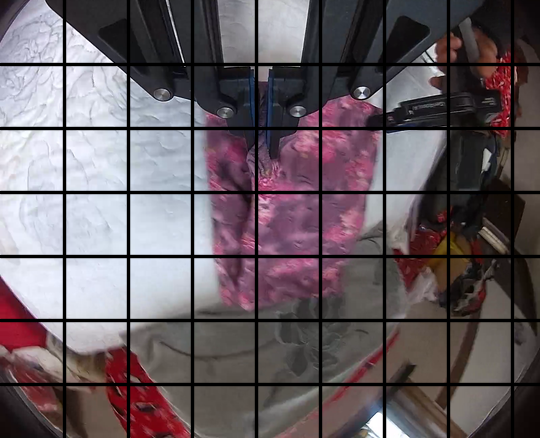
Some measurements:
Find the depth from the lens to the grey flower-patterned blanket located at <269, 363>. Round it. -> 26 centimetres, roughly.
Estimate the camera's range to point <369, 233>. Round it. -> Estimated at 47 centimetres.
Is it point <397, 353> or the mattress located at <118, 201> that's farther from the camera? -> That's point <397, 353>.
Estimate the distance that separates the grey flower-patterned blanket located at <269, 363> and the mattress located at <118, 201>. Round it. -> About 31 centimetres apart.
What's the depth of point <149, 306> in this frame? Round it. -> I'd say 21 centimetres.
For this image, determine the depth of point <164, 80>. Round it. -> Around 5 centimetres.
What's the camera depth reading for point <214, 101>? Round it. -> Point <214, 101> sits about 7 centimetres away.
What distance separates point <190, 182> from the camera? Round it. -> Roughly 16 centimetres.
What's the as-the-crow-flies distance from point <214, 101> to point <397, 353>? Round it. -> They're about 100 centimetres apart.
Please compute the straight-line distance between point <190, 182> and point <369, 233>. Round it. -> Straight line: 45 centimetres.
